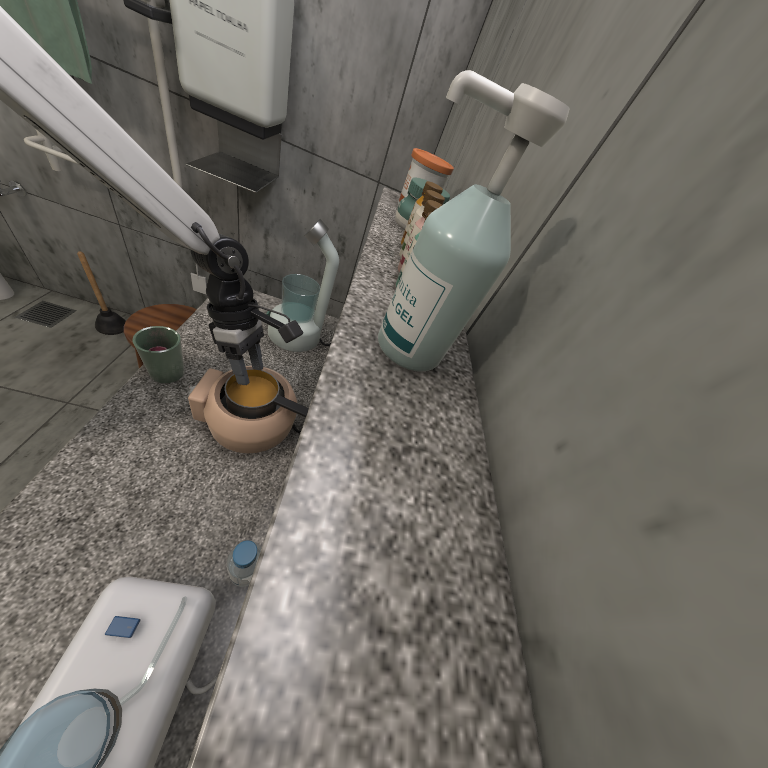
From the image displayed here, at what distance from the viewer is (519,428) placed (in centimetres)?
18.5

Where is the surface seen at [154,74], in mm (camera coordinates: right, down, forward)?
(-748, -1009, 942)

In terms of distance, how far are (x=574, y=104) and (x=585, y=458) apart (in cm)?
28.6

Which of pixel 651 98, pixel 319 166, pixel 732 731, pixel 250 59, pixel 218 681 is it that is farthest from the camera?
pixel 319 166

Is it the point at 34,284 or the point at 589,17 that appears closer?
the point at 589,17

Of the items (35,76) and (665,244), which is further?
(35,76)

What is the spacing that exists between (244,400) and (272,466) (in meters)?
0.14

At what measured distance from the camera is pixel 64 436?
118.8 cm

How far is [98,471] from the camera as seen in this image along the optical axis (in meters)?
0.46

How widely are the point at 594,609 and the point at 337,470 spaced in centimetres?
12.5

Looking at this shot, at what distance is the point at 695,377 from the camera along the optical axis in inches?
4.08

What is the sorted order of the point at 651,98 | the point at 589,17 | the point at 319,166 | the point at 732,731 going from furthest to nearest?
the point at 319,166
the point at 589,17
the point at 651,98
the point at 732,731

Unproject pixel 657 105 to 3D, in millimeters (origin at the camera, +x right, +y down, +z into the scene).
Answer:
(146, -149, 155)

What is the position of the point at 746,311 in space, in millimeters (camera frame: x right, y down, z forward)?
(120, -24, 95)

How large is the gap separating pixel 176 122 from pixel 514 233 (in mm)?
1389

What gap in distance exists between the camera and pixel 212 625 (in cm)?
39.5

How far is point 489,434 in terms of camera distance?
214 mm

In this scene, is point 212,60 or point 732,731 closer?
point 732,731

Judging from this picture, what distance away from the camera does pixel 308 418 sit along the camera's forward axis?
0.582 ft

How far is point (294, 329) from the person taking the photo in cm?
42.2

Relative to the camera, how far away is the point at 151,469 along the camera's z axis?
488 millimetres

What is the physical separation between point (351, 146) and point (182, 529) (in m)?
1.24

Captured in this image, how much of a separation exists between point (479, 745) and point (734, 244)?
0.21 meters
